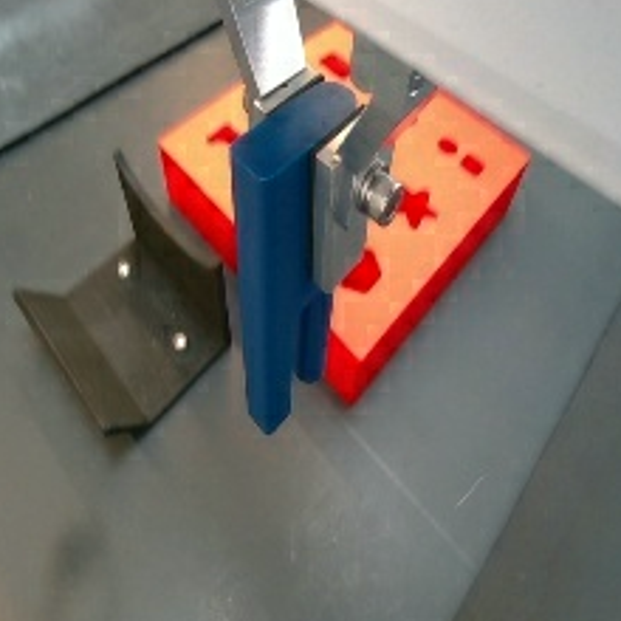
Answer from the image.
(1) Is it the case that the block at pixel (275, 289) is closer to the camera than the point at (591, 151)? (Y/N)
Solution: N
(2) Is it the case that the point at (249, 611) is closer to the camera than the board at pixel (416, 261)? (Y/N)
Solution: Y
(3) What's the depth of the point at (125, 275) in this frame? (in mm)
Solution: 356
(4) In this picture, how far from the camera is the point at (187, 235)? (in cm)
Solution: 39.0
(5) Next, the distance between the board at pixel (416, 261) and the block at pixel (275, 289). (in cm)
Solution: 21.4
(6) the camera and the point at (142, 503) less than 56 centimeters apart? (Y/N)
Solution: Y
